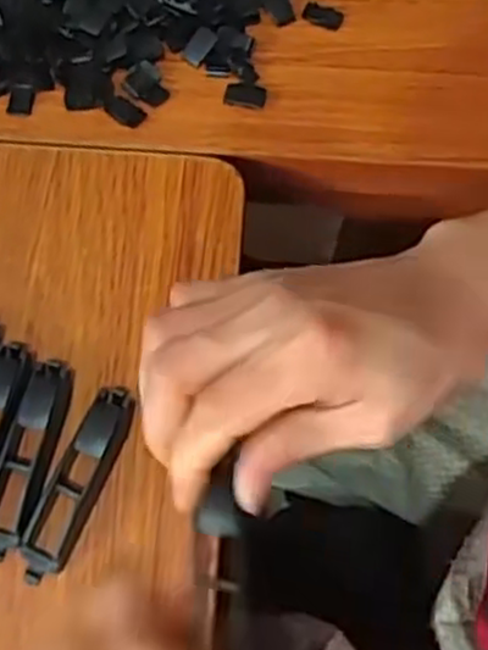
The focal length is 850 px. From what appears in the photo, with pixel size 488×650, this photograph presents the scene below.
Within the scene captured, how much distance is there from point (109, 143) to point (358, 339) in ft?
0.630

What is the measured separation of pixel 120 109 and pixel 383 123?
0.132 meters

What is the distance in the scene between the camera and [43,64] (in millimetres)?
414

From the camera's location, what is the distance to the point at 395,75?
42.8 cm

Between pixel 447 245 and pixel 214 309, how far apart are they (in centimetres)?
8.8

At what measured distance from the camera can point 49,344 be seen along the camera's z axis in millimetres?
374

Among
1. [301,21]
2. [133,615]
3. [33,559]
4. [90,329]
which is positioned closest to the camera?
[133,615]

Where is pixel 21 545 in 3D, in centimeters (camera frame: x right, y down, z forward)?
(-8.7, 8.4, 33.9)

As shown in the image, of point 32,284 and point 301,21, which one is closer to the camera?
point 32,284

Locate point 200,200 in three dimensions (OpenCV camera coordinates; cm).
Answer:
(-2.1, -5.9, 39.9)

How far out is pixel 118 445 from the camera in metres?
0.350

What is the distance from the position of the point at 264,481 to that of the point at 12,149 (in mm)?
211

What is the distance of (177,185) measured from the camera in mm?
402

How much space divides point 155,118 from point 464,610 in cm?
26.9

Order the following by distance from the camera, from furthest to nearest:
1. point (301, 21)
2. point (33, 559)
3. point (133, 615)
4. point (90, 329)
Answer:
point (301, 21) > point (90, 329) > point (33, 559) > point (133, 615)

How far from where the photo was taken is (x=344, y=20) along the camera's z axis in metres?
0.438

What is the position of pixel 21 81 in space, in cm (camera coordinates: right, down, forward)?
(-11.4, -12.5, 41.3)

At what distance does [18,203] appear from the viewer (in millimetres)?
394

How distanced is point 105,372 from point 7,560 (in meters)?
0.083

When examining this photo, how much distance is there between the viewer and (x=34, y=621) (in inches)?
13.25

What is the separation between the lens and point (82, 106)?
0.411 meters
